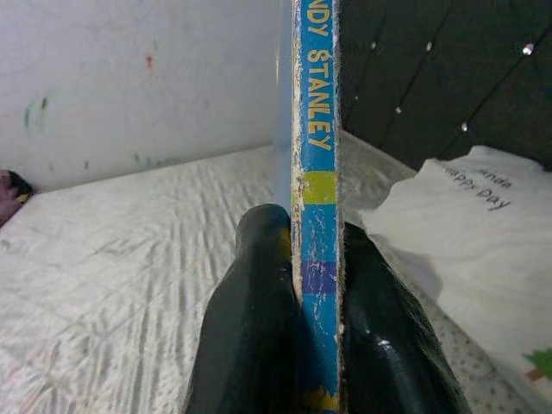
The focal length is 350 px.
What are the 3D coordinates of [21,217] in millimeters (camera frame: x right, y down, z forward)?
(-850, 40, 1162)

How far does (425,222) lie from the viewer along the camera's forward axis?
0.638 m

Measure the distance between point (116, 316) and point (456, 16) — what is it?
980 mm

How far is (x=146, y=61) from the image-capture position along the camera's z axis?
1257 millimetres

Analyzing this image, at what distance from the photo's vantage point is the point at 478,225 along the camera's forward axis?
55.3 centimetres

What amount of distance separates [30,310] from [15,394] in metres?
0.219

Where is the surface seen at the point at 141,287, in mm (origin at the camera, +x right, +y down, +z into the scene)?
(-294, 178, 761)

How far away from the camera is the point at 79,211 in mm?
1140

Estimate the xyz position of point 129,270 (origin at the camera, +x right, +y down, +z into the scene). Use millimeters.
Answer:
(-347, 152, 825)

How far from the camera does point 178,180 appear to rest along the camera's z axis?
1263mm

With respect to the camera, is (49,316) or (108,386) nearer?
(108,386)

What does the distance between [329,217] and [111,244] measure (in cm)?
98.7

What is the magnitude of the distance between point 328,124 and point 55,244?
1.106 meters

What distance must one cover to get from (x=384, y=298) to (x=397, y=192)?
2.452 ft

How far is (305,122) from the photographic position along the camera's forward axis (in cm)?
7.1

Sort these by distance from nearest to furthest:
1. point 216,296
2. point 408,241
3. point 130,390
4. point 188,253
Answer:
1. point 216,296
2. point 130,390
3. point 408,241
4. point 188,253

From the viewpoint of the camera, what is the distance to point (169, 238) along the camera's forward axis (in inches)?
36.38

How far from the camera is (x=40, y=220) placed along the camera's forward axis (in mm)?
1129

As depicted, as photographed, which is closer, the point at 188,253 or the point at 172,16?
the point at 188,253

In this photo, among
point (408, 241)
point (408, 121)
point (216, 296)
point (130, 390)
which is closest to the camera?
point (216, 296)

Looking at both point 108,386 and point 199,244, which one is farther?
point 199,244

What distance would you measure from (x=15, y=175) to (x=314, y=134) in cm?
152.7

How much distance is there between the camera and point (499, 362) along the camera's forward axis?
0.453 meters
